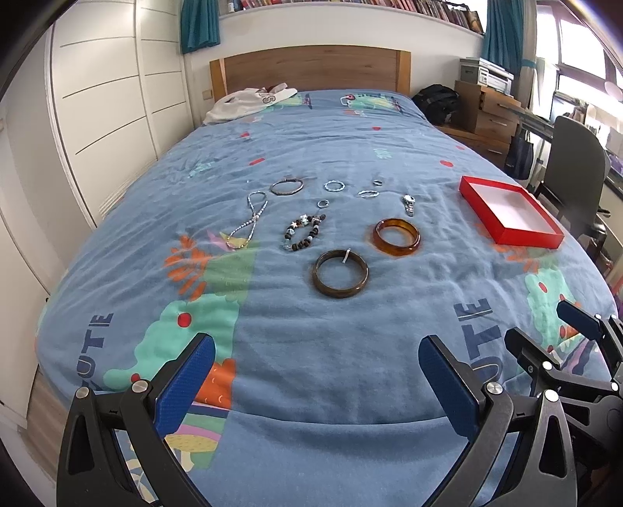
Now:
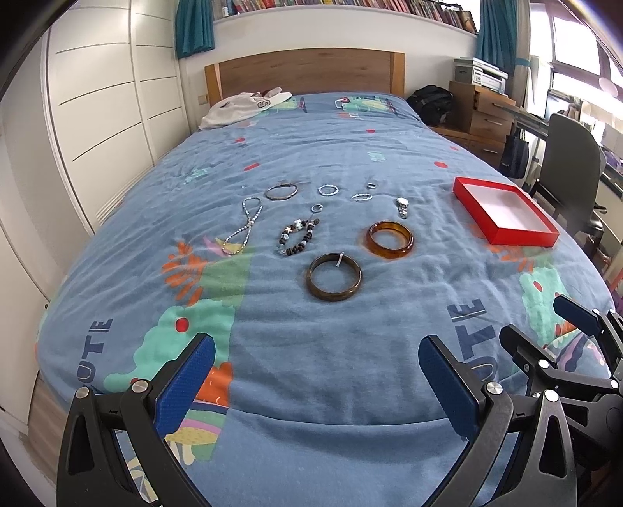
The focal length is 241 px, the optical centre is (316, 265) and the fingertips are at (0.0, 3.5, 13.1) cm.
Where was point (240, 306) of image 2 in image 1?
[244, 302]
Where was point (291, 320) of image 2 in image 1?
[296, 316]
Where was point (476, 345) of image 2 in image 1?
[482, 345]
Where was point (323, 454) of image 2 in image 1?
[325, 457]
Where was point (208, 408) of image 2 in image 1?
[207, 411]
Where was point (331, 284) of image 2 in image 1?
[337, 280]
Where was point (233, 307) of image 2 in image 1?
[237, 302]
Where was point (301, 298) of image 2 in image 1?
[307, 295]
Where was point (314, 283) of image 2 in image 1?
[320, 279]
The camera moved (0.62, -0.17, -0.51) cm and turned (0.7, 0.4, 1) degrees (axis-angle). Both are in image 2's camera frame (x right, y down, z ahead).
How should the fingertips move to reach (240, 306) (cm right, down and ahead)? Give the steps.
In image 1: (244, 302)
Lens distortion: small
Corrected for the turn = (244, 302) rotated by (-0.7, -0.4, -1) degrees = (243, 306)
Shift in x = 243 - 240 = 3 px, too small to triangulate
Estimated depth ≈ 28.8 cm
Right of the camera ≈ -9.6 cm
Down from the camera ≈ 5.2 cm
From the fingertips = (right, down, depth) - fingertips = (-9.6, 5.2, 28.8) - (0.0, 3.5, 13.1) = (-9.6, 1.7, 15.7) cm
Would the fingertips close on that exact spot? no
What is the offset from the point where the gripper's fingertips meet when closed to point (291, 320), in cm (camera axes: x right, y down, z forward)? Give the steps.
In image 1: (296, 316)
Lens distortion: small
Corrected for the turn = (296, 316) rotated by (-0.7, -0.4, -1) degrees = (295, 319)
Shift in x = 295 - 291 = 4 px, too small to triangulate
Estimated depth ≈ 27.3 cm
Right of the camera ≈ -3.0 cm
Down from the camera ≈ 6.3 cm
From the fingertips = (right, down, depth) - fingertips = (-3.0, 6.3, 27.3) - (0.0, 3.5, 13.1) = (-3.0, 2.8, 14.2) cm
Would the fingertips close on that exact spot? no
